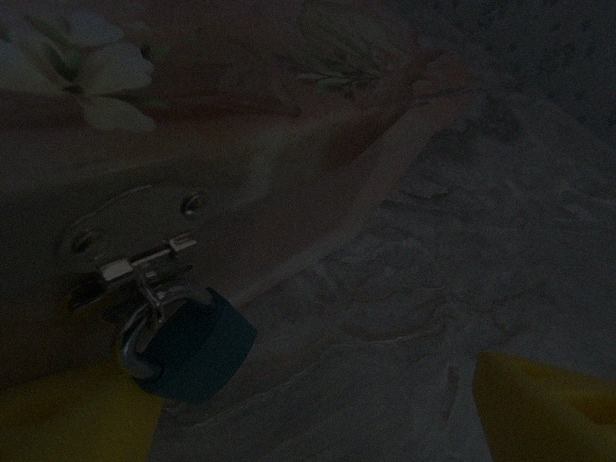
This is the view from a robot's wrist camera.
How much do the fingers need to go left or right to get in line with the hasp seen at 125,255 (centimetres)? left: 3.2
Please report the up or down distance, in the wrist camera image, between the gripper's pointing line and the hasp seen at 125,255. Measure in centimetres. up: 4.1
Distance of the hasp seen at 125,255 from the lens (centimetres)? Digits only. 6.3
